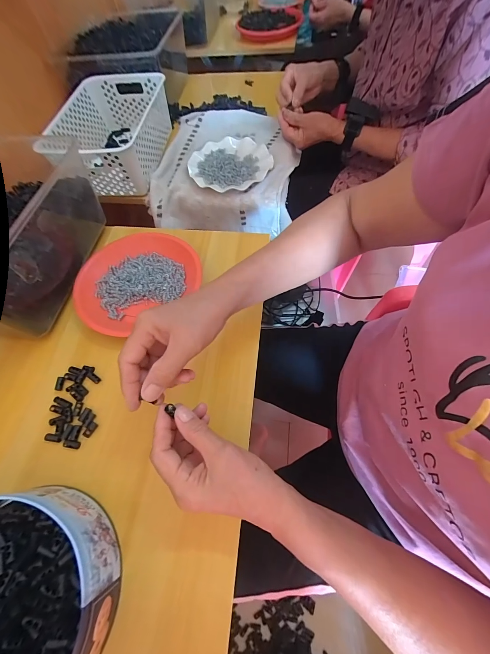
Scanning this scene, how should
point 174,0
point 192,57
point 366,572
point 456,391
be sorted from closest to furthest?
point 456,391 < point 366,572 < point 192,57 < point 174,0

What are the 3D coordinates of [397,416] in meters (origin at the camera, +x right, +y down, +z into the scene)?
(0.143, 0.084, 0.255)

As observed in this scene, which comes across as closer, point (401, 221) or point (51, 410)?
point (401, 221)

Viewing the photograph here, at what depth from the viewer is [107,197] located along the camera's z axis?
616mm

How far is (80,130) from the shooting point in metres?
0.642

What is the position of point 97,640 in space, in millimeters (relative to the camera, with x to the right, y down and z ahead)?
(-130, 275, 238)

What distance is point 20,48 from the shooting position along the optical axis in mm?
600

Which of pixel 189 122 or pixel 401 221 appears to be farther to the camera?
pixel 189 122

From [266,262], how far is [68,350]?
31.4cm

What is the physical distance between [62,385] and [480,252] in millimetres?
466

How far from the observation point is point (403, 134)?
1.830 feet

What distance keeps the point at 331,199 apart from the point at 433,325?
0.215 metres

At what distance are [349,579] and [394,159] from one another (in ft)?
2.319

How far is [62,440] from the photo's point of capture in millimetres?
338

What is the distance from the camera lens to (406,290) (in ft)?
1.544

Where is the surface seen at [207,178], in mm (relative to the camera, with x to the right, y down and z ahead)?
(-82, -327, 595)

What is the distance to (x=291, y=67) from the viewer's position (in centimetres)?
61.0

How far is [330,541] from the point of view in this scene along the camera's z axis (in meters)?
0.226

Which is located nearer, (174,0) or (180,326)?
(180,326)

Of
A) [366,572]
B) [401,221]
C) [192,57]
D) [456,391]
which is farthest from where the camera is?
[192,57]

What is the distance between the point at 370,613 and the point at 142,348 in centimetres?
28.6

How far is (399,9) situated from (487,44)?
193 mm

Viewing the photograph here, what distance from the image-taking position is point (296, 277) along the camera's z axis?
1.155 ft
